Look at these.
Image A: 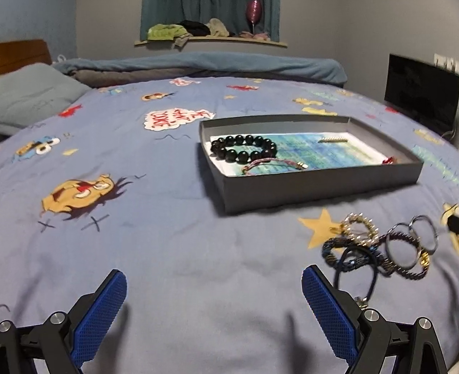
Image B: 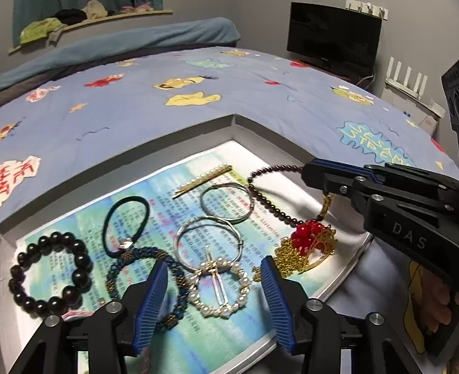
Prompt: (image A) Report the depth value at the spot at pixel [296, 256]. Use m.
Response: 0.16

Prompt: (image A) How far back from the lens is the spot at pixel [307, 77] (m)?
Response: 1.17

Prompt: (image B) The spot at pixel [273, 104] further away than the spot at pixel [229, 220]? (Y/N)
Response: Y.

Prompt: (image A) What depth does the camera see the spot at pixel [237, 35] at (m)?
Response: 2.26

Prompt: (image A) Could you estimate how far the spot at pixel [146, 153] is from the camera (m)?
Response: 0.30

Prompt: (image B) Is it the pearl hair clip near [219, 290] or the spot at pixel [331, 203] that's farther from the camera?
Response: spot at pixel [331, 203]

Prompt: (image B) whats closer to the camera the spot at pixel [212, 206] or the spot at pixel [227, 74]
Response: spot at pixel [212, 206]

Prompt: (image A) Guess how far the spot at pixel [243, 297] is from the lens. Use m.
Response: 0.13

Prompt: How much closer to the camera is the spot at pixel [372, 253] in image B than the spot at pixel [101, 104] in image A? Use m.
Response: 0.45

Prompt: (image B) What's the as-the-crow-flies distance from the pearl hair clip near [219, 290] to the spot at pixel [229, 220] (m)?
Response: 0.06

